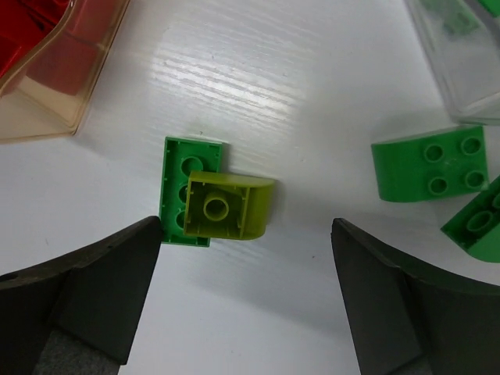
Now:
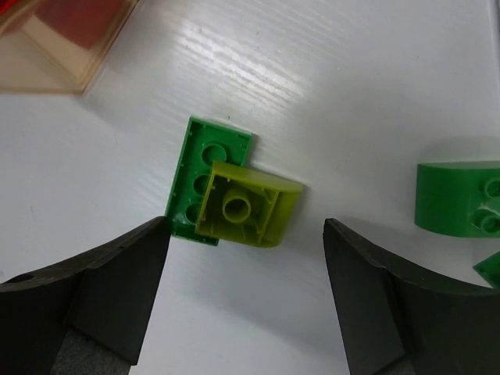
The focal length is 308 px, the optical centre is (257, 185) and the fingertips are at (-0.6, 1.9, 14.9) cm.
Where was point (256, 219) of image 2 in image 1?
[237, 216]
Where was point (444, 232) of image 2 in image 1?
[404, 200]
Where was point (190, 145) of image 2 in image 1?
[170, 161]
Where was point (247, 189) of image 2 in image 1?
[222, 190]
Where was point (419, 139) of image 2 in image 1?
[368, 122]
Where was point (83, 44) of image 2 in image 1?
[69, 91]
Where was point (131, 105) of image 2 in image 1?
[117, 135]
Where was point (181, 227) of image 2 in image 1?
[175, 235]
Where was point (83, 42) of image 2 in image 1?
[69, 90]
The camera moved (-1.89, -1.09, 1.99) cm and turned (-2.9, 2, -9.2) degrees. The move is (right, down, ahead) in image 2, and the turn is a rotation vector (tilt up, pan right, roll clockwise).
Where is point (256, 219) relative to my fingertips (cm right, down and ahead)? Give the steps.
Same point in image 1: (237, 216)
Lens distortion: small
With the camera's turn undone = (237, 216) rotated by (2.9, -2, 9.2) degrees = (223, 196)
Disparity in x = 223 − 256 = -33 px
Pixels from centre = 223 − 257 = -34 px
Depth = (focal length × move right − pixels from centre × move ahead) / disparity = (308 × (-1.89) − (-34) × 1.99) / (-33) = (-582.12 − (-67.66)) / (-33) = -514.46 / (-33) = 15.6 cm
Right of the camera = (x − centre x) × depth / focal length = (256 − 257) × 15.6 / 308 = -0.1 cm
Down from the camera = (y − centre y) × depth / focal length = (219 − 185) × 15.6 / 308 = 1.7 cm
Offset = (right, down, depth) − fingertips = (-0.1, 1.7, 15.6) − (-0.6, 1.9, 14.9) = (0.5, -0.2, 0.7) cm
Would the fingertips close on that exact spot? maybe
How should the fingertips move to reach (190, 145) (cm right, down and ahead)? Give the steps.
Same point in image 1: (170, 161)
Lens distortion: small
With the camera's turn undone = (170, 161) rotated by (2.9, -2, 9.2) degrees = (164, 130)
Disparity in x = 164 − 190 = -26 px
Pixels from centre = 164 − 257 = -93 px
Depth = (focal length × move right − pixels from centre × move ahead) / disparity = (308 × (-1.89) − (-93) × 1.99) / (-26) = (-582.12 − (-185.07)) / (-26) = -397.05 / (-26) = 15.3 cm
Right of the camera = (x − centre x) × depth / focal length = (190 − 257) × 15.3 / 308 = -3.3 cm
Down from the camera = (y − centre y) × depth / focal length = (145 − 185) × 15.3 / 308 = -2.0 cm
Offset = (right, down, depth) − fingertips = (-3.3, -2.0, 15.3) − (-0.6, 1.9, 14.9) = (-2.7, -3.9, 0.4) cm
Would the fingertips close on that exact spot? no
